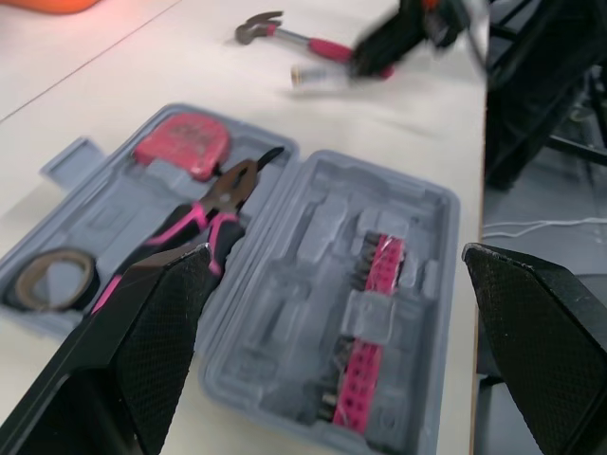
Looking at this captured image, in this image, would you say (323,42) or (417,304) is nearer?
(417,304)

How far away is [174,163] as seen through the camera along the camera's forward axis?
27.2 cm

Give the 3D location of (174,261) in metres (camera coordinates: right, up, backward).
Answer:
(-0.027, -0.007, -0.079)

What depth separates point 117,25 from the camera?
426 millimetres

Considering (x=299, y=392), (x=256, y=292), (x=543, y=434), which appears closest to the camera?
(x=543, y=434)

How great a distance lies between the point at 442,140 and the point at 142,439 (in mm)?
347

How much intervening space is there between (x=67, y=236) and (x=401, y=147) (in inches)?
10.56

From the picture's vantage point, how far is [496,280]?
3.47 inches

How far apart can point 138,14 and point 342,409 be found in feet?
1.582

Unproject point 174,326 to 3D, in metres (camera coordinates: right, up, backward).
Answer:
(-0.026, -0.020, -0.076)

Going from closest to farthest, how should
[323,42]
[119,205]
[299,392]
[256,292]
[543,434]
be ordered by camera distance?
[543,434], [299,392], [256,292], [119,205], [323,42]

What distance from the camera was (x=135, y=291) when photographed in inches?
2.66

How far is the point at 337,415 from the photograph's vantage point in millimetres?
182

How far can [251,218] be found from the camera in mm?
256

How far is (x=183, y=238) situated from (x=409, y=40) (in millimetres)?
233

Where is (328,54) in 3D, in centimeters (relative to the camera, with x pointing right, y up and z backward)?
(2.7, 19.2, -41.7)

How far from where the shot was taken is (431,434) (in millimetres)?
180

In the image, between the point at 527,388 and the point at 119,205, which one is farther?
the point at 119,205

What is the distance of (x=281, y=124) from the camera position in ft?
1.107

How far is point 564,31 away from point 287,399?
1106 millimetres

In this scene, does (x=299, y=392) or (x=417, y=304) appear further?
(x=417, y=304)

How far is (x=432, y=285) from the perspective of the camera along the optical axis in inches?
9.40

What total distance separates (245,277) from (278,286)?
0.021m
